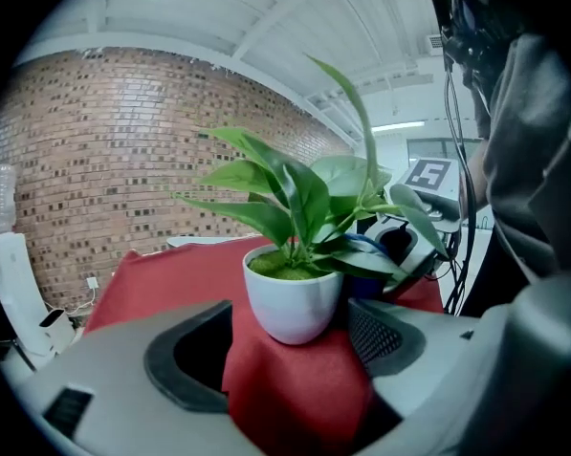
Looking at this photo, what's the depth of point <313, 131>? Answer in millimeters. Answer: 2597
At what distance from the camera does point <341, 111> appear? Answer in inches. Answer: 100.8
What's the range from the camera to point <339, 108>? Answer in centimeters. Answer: 247.2
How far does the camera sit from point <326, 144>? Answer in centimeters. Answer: 298.7
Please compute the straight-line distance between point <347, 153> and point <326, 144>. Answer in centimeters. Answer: 131.9
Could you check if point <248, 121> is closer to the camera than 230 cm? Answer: Yes.
